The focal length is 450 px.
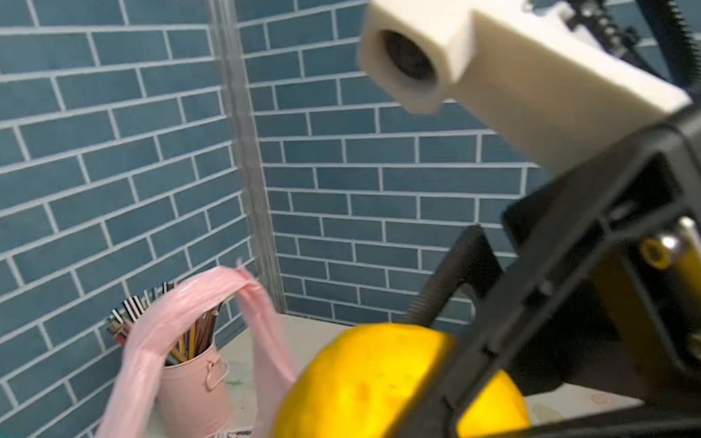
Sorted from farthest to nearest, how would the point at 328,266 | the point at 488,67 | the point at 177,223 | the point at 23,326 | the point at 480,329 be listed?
the point at 328,266
the point at 177,223
the point at 23,326
the point at 488,67
the point at 480,329

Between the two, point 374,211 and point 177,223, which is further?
point 374,211

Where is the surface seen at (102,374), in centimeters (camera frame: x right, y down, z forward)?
(-35.7, 20.9, 61.3)

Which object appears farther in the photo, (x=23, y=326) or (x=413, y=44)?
(x=23, y=326)

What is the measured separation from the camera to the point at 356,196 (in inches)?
31.64

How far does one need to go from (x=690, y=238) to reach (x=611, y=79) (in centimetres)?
4.5

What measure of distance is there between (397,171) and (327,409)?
66.6 cm

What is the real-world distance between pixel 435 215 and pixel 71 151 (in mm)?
514

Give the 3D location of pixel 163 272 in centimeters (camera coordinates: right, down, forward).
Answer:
(-29.8, 8.4, 71.3)

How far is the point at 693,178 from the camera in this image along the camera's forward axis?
0.317 ft

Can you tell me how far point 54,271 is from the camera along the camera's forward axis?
0.564m

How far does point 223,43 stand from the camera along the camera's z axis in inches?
32.15

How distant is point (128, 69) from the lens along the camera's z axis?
0.673 metres

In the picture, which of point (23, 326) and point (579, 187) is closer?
point (579, 187)

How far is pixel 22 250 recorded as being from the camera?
0.533 m

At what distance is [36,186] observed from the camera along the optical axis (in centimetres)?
55.4

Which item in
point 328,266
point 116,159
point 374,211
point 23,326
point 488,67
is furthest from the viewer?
point 328,266

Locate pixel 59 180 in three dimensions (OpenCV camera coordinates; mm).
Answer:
(-362, -39, 577)

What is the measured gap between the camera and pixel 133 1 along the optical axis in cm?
68.6

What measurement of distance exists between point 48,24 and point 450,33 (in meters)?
0.611

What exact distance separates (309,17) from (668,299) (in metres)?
0.725

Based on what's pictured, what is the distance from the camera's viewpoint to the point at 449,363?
9.8cm

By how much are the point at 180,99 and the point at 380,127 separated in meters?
0.314
